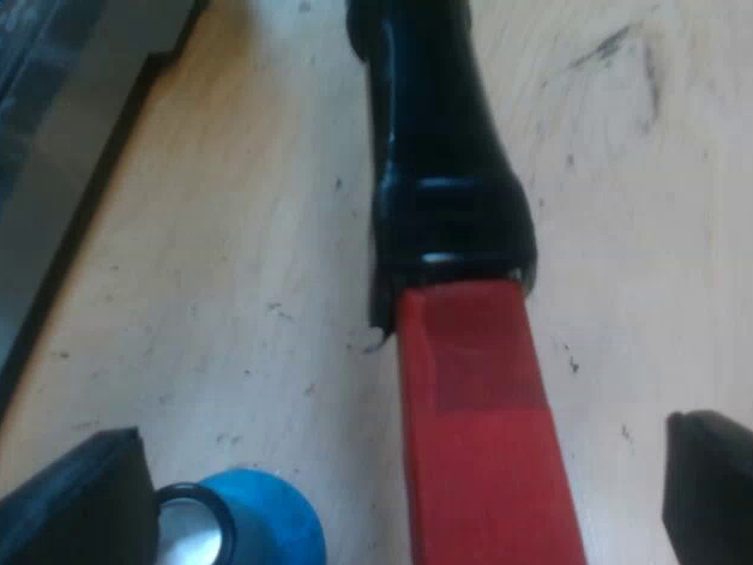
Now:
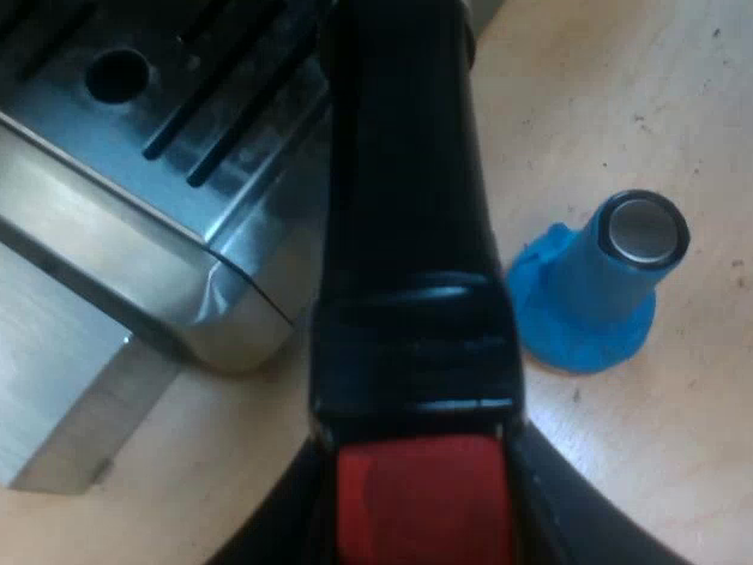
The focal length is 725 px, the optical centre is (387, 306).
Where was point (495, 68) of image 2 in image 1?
[103, 299]
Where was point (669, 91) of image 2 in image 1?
[301, 265]
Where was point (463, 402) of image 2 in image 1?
moved
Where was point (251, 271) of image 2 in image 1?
out of view
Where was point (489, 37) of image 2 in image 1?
[89, 265]
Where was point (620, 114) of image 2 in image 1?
[253, 308]
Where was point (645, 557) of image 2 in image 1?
on the gripper
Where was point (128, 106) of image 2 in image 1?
out of view
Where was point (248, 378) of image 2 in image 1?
out of view
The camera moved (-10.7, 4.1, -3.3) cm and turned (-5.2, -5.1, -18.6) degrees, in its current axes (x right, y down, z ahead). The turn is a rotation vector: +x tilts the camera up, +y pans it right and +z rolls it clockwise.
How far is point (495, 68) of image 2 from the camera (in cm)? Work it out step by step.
In image 1: (103, 299)
Lens distortion: small
With the camera's turn undone = (103, 299) rotated by (5.2, 5.1, 18.6) degrees = (199, 157)
Disparity in x = 199 - 495 = -296 px
Pixels from centre = 199 - 387 = -188 px
Depth = (focal length · move right - pixels from centre · move ahead) / disparity = (725 · (-10.7) - (-188) · (-3.3)) / (-296) = (-7757.5 - 620.4) / (-296) = -8377.9 / (-296) = 28.3 cm
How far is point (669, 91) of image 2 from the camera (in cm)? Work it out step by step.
In image 1: (301, 265)
Lens distortion: small
With the camera's turn undone = (301, 265) rotated by (5.2, 5.1, 18.6) degrees = (393, 185)
Disparity in x = 393 - 669 = -276 px
Pixels from centre = 393 - 387 = 6 px
Depth = (focal length · move right - pixels from centre · move ahead) / disparity = (725 · (-10.7) - 6 · (-3.3)) / (-276) = (-7757.5 - (-19.8)) / (-276) = -7737.7 / (-276) = 28.0 cm
